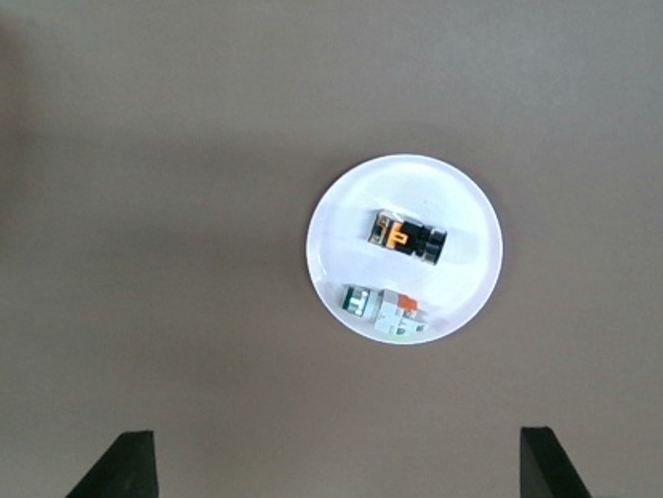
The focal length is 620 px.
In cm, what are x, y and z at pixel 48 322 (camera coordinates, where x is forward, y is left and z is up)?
(65.5, 28.6, -7.4)

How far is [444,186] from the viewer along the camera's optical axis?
578 millimetres

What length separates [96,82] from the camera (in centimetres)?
59.1

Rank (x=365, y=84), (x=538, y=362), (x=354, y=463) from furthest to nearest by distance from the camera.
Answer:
1. (x=354, y=463)
2. (x=538, y=362)
3. (x=365, y=84)

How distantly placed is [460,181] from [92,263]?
1.217ft

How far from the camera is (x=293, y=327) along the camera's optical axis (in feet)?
2.073

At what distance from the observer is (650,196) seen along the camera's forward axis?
1.855 feet

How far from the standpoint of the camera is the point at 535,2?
0.534 meters

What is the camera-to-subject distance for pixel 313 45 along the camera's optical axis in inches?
22.18

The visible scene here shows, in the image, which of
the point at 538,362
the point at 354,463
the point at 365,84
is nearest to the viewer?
the point at 365,84

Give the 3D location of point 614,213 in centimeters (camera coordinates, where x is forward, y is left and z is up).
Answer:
(57.3, -27.1, 3.3)

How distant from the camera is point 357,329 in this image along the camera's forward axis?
0.604 m

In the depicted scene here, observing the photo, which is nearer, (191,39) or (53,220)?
(191,39)

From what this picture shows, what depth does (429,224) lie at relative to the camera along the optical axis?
590 mm

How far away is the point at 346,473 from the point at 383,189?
0.304 metres

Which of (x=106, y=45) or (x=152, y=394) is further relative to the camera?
(x=152, y=394)

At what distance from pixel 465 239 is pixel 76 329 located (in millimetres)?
402

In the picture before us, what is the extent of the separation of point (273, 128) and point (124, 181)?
15.5 cm

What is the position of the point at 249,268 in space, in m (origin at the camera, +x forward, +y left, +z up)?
(0.621, 0.080, -0.018)

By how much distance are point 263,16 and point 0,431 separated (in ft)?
1.680

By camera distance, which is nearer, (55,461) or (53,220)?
(53,220)

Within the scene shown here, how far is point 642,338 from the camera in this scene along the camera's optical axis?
0.599 metres

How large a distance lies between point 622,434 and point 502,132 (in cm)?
33.7
